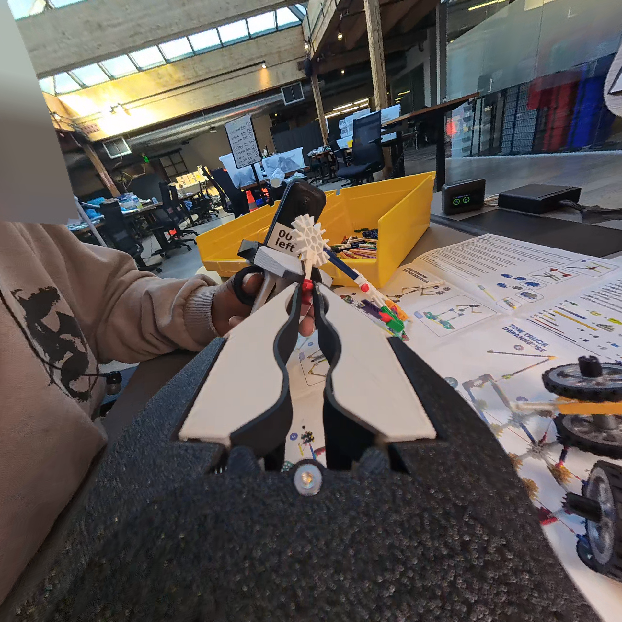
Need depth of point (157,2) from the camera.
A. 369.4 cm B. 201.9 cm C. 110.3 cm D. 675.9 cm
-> A
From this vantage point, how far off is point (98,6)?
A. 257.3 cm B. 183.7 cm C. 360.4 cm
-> C
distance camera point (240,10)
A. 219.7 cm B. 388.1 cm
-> B
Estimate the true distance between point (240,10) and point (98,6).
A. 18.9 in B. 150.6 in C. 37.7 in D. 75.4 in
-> D
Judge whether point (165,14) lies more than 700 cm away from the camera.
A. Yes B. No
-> B
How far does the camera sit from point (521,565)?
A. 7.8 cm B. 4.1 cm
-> B
